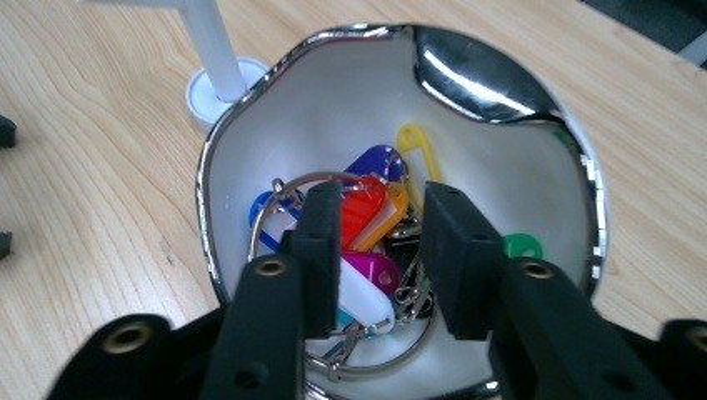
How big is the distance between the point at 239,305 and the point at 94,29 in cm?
32.5

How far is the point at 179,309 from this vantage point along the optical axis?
7.44 inches

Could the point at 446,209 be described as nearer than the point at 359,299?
Yes

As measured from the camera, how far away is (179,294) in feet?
0.631

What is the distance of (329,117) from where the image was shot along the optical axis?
0.543ft

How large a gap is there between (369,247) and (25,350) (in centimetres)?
18.2

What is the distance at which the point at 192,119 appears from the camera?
242mm

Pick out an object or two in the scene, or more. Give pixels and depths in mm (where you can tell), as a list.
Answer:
- post [210, 50]: 195 mm
- bowl [205, 167]: 126 mm
- metal ring [287, 190]

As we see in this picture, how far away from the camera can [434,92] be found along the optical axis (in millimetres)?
100

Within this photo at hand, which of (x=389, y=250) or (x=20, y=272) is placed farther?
(x=20, y=272)

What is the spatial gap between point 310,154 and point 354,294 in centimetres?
6.7

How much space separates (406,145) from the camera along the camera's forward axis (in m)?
0.180

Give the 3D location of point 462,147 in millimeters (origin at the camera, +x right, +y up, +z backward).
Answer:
(51, 24, -167)

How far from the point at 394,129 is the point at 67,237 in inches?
7.71

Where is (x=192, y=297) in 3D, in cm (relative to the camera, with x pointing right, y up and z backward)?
(-8.5, -5.2, -19.1)

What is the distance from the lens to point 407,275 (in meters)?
0.166

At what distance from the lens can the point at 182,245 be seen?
0.204 m
